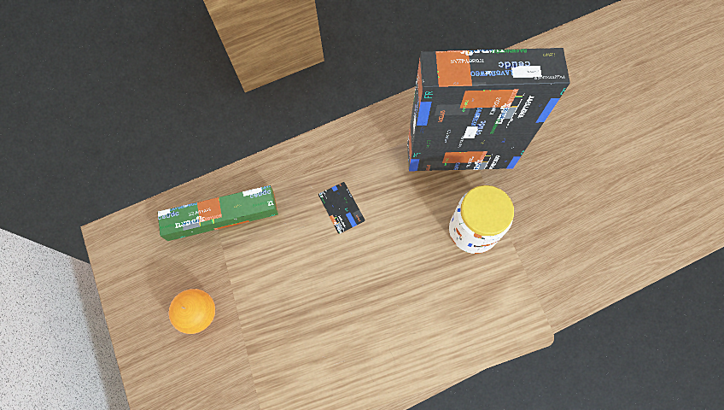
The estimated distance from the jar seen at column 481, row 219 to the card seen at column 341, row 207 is 255 mm.
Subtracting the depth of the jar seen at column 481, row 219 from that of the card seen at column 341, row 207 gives 132 mm.
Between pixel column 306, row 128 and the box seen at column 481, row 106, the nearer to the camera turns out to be the box seen at column 481, row 106.
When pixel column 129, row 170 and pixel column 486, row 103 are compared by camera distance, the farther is pixel column 129, row 170.
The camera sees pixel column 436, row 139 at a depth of 762 mm.
